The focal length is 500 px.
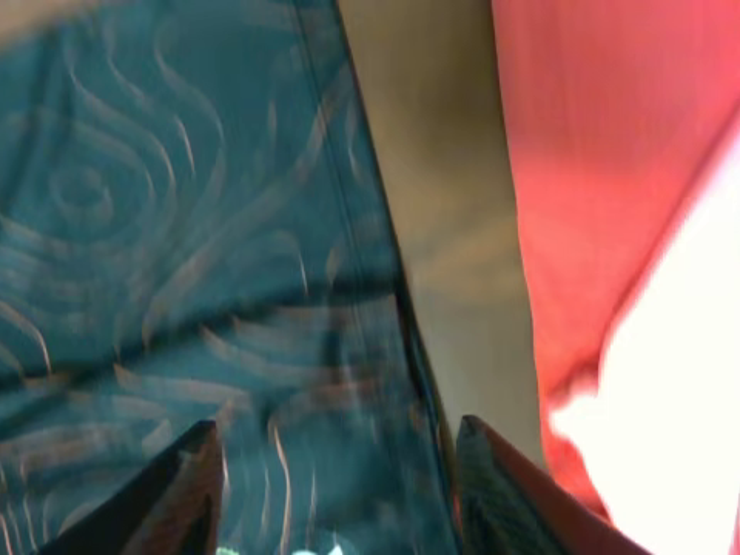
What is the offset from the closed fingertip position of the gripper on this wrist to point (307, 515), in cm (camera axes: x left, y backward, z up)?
(2.2, -13.7, -7.7)

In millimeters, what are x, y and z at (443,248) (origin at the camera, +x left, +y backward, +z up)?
(-31, -215, 12)

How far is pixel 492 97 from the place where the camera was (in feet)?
0.680

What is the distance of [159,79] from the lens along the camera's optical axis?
0.216 m

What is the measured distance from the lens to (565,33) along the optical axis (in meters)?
0.198

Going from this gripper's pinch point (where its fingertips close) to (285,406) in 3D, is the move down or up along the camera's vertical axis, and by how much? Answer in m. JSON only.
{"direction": "down", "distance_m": 0.025}

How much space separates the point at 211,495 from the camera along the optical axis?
8.9cm

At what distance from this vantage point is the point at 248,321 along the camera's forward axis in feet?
0.737

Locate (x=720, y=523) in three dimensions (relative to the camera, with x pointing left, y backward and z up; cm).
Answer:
(-14.3, -21.3, -10.0)

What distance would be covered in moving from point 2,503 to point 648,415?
0.308 metres

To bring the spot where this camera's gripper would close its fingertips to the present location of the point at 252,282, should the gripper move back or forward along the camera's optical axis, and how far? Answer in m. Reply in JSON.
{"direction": "forward", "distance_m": 0.128}

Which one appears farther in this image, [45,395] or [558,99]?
[45,395]

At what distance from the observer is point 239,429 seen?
0.230 meters

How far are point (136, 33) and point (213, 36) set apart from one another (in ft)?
0.119

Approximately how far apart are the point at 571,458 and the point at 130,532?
0.201 meters

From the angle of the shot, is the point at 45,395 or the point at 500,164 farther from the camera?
the point at 45,395

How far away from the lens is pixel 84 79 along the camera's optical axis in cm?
21.8

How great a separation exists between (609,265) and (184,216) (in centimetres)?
18.2

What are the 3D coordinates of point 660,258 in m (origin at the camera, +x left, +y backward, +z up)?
(-0.113, -0.202, 0.008)

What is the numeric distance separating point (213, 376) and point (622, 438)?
176 millimetres

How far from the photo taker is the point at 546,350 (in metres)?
0.214

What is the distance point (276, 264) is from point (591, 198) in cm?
13.3

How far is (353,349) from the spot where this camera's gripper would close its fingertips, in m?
0.128

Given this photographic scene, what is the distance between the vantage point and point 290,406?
22.7 centimetres

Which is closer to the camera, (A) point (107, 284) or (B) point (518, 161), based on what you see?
(B) point (518, 161)
